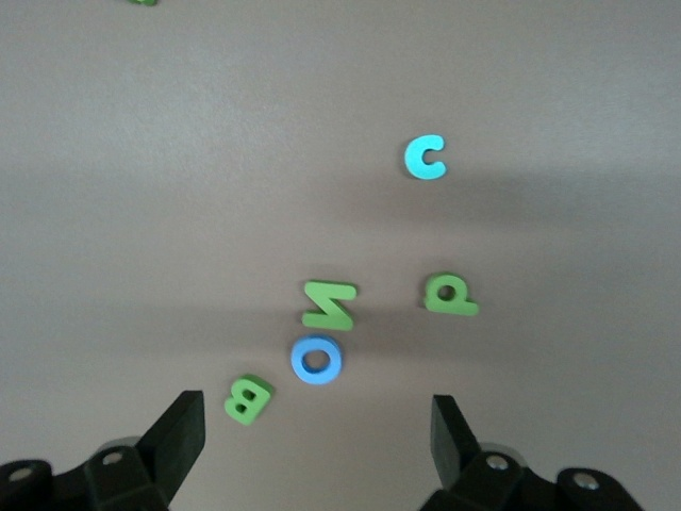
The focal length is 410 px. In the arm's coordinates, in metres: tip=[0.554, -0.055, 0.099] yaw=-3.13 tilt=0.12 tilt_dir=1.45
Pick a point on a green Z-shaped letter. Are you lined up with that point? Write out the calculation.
Green Z-shaped letter: at (334, 318)
Going straight down, the gripper lands at: (330, 326)
Error right in the picture ≈ 0.003 m
Error up in the picture ≈ 0.006 m
Picture right, in the arm's axes = (cos(yaw), sin(yaw)) = (cos(-3.13), sin(-3.13)) = (-1.000, -0.012)
Picture up, in the arm's axes = (-sin(yaw), cos(yaw)) = (0.012, -1.000)
Move = error right × picture right + error up × picture up = 0.003 × (-1.000, -0.012) + 0.006 × (0.012, -1.000) = (-0.003, -0.006) m
Goal = tip + move = (0.554, -0.055) + (-0.003, -0.006) = (0.551, -0.061) m
Length of the move = √((-0.003)² + (-0.006)²) = 0.007 m
Lined up (within 0.02 m)? 0.007 < 0.02, so yes
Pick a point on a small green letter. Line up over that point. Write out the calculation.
Small green letter: at (251, 393)
Going straight down, the gripper lands at: (330, 326)
Error right in the picture ≈ -0.056 m
Error up in the picture ≈ -0.050 m
Picture right, in the arm's axes = (cos(yaw), sin(yaw)) = (cos(-3.13), sin(-3.13)) = (-1.000, -0.012)
Picture up, in the arm's axes = (-sin(yaw), cos(yaw)) = (0.012, -1.000)
Move = error right × picture right + error up × picture up = -0.056 × (-1.000, -0.012) + (-0.050) × (0.012, -1.000) = (0.055, 0.051) m
Goal = tip + move = (0.554, -0.055) + (0.055, 0.051) = (0.609, -0.004) m
Length of the move = √(0.055² + 0.051²) = 0.075 m
Lined up before moving (within 0.02 m)? 0.075 ≥ 0.02, so no
